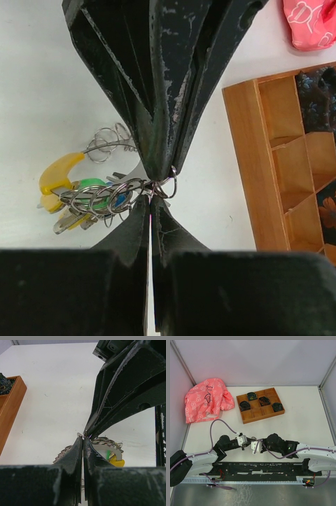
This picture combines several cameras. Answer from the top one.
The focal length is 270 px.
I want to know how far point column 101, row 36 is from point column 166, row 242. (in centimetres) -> They're about 7.7 cm apart.
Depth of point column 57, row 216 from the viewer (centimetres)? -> It's about 22.6 cm away.
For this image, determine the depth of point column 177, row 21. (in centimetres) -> Somewhere near 7.2 cm.
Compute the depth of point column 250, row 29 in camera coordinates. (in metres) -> The depth is 0.387 m.
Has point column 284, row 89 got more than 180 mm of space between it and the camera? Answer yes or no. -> Yes.
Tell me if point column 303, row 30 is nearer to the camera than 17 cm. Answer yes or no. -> No.
